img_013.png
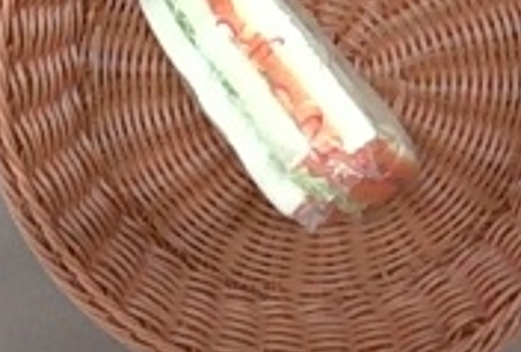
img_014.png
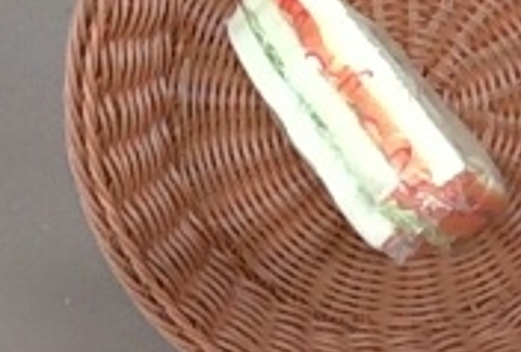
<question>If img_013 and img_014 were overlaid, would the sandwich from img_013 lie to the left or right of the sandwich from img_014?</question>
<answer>left</answer>
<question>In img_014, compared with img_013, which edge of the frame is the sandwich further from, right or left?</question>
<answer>left</answer>
